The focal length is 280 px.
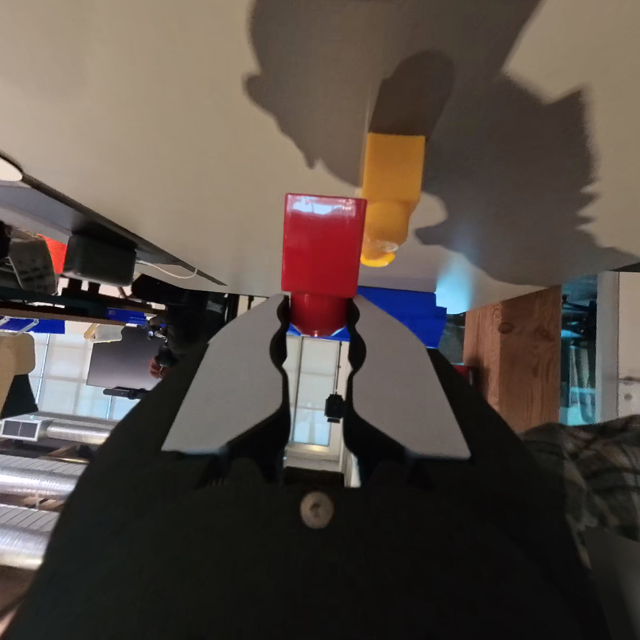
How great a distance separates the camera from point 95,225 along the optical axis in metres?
0.346

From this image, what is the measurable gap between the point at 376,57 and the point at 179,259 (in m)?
0.440

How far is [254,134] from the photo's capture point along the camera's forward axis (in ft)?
0.539

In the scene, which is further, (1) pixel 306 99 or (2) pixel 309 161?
(2) pixel 309 161

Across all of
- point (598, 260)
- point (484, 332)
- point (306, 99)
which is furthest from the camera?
point (484, 332)

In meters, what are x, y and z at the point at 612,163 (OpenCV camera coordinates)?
(0.165, -0.089, 0.157)

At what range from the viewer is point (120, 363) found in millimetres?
4228

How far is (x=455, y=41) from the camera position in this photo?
105 mm

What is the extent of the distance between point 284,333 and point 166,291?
2568 millimetres

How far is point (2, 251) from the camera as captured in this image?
180.3 cm

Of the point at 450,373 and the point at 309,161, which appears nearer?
the point at 450,373

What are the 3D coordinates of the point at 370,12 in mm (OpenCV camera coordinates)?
(18, -110, 99)

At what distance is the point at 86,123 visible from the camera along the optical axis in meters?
0.170

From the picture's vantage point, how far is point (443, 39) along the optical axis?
0.105 m

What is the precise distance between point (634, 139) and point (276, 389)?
8.37 inches

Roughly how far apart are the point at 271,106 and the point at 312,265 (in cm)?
9.6

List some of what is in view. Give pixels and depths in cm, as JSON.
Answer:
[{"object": "red block", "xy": [322, 245], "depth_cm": 11.0}]

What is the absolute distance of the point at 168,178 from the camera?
222 mm
